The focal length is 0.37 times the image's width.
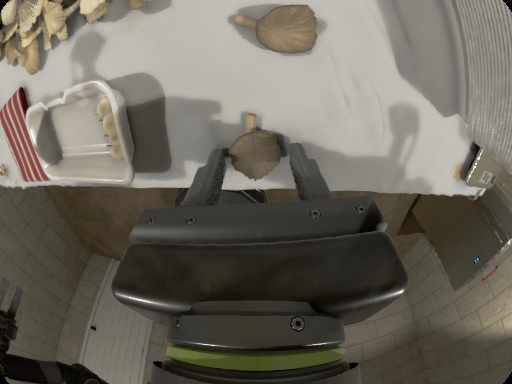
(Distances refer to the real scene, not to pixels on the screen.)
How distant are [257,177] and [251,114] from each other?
0.192 ft

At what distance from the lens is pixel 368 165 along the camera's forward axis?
17.4 centimetres

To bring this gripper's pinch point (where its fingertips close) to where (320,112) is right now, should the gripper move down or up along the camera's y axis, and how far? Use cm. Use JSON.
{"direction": "up", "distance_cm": 3.5}

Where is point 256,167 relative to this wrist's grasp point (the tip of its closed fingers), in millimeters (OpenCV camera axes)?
(0, 11, 0)

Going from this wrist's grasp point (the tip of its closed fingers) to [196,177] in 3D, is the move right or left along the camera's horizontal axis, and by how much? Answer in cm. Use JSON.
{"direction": "left", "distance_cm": 4.1}

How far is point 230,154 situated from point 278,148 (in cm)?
4.1

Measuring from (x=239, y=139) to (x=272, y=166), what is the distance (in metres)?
0.041

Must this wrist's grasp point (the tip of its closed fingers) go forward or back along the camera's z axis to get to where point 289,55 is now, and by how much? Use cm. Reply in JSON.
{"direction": "back", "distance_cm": 4.7}

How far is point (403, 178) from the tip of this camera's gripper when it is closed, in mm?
181

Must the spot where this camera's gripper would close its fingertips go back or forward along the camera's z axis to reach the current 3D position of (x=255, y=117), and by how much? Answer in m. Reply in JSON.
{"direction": "back", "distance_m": 0.021}

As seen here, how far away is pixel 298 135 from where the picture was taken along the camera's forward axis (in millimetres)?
158

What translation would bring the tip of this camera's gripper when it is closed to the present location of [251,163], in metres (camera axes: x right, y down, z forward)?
(-0.005, 0.008, -0.003)

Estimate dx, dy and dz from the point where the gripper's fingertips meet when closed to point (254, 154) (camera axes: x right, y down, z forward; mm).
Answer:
(-2, 1, -10)

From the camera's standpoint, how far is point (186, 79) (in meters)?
0.123

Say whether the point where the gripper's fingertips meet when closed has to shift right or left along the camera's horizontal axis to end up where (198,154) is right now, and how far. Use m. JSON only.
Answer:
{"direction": "left", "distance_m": 0.054}

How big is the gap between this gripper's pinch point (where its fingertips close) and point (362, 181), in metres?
0.123

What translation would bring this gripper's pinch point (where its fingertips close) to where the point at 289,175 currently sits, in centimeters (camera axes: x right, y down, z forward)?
(3.2, 1.5, 2.2)

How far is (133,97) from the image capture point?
5.09 inches

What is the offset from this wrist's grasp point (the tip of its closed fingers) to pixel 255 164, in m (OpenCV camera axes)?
(-0.001, 0.008, -0.002)

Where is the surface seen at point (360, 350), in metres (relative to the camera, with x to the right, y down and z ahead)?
(1.069, 1.621, 1.229)
